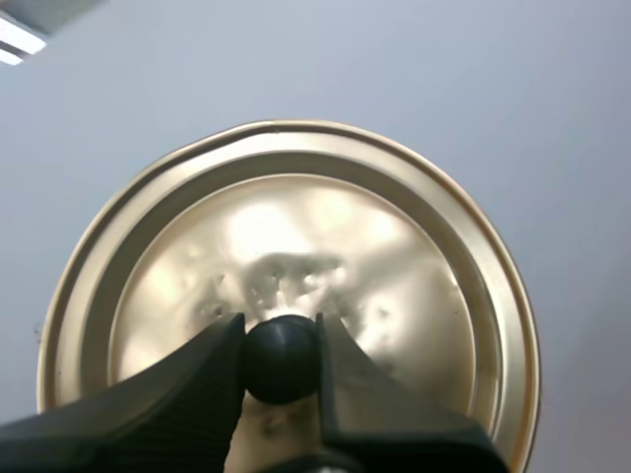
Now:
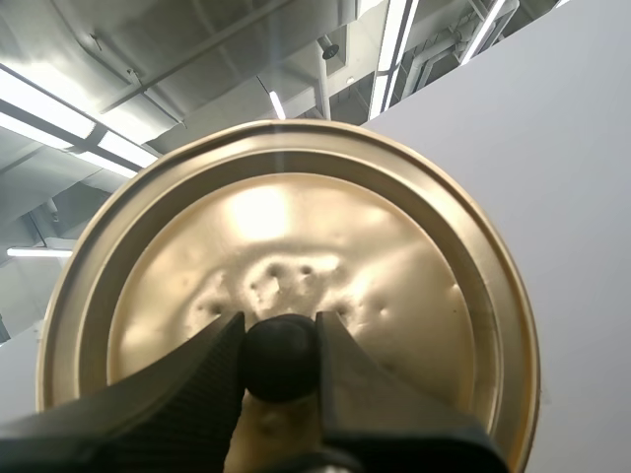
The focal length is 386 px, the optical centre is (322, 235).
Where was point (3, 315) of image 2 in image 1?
out of view
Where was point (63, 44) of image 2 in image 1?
out of view
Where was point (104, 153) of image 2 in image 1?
out of view
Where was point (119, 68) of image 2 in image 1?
out of view
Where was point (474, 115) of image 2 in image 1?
out of view
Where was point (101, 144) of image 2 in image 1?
out of view
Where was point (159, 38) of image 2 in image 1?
out of view
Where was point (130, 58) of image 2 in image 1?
out of view
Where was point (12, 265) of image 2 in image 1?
out of view
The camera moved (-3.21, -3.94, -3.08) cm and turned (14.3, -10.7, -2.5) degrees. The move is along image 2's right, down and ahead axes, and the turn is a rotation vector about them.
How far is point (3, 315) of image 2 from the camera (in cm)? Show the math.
Same point in image 1: out of view, so can't triangulate
Depth by eye ≈ 273.0 cm
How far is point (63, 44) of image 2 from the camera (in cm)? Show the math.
Same point in image 1: out of view, so can't triangulate
Depth by eye ≈ 165.3 cm
